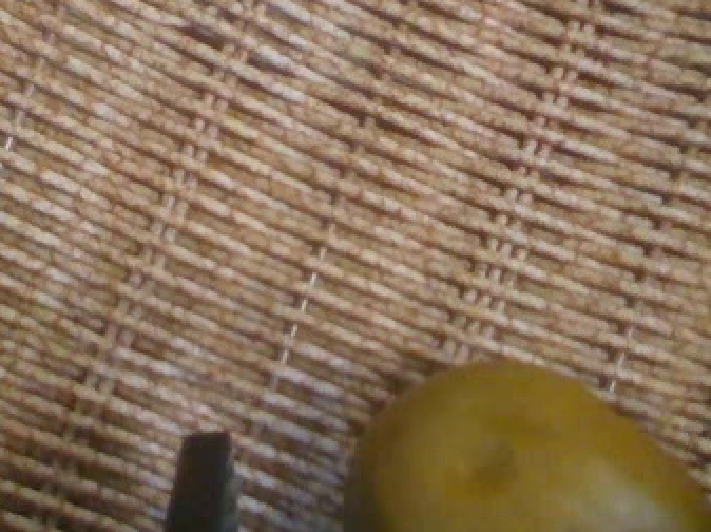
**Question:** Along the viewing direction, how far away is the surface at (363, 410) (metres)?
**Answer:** Approximately 0.232 m.

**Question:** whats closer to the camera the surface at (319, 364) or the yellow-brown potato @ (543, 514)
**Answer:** The yellow-brown potato @ (543, 514).

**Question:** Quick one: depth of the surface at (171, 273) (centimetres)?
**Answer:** Approximately 23.5 cm.

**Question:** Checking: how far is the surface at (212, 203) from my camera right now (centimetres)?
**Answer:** Approximately 23.3 cm.

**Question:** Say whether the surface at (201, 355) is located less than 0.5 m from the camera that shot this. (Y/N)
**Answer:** Y.

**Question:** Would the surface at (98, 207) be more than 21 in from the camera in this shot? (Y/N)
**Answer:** N.

